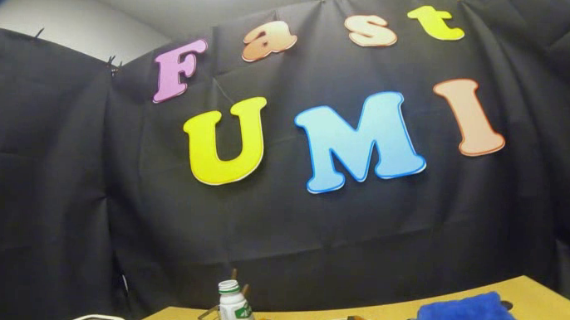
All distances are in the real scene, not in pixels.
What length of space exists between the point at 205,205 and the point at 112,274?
0.635 meters

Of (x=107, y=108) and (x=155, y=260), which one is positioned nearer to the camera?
(x=155, y=260)

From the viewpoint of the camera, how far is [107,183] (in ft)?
3.474

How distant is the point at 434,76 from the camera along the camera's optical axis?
764 mm

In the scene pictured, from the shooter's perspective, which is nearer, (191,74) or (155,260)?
(155,260)

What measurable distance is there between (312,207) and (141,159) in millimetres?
738

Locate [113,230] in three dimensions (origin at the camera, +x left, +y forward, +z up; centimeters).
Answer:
(78.3, 101.2, -31.6)

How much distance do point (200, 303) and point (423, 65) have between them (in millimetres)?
1219

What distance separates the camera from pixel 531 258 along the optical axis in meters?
0.520

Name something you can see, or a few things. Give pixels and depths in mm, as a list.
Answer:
- green-labelled bottle (233, 306): 407 mm

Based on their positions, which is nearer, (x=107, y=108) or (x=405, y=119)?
(x=405, y=119)

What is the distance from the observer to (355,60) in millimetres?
858

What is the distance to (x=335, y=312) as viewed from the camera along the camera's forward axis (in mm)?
583

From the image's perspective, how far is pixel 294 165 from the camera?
32.63 inches

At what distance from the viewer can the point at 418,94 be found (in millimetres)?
763

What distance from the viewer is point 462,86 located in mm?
726

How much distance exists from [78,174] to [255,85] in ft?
2.826

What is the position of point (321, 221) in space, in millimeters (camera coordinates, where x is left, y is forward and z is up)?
(-105, 751, -201)
